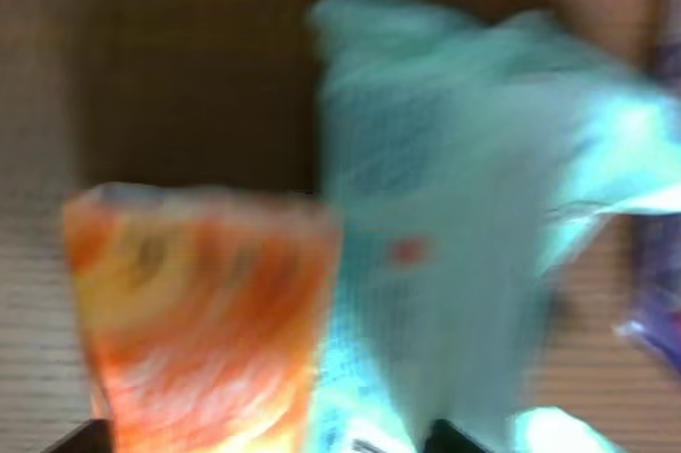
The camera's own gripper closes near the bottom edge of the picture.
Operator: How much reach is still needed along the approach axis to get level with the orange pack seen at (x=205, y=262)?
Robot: 0.01 m
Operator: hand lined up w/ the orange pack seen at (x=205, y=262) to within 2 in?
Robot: yes
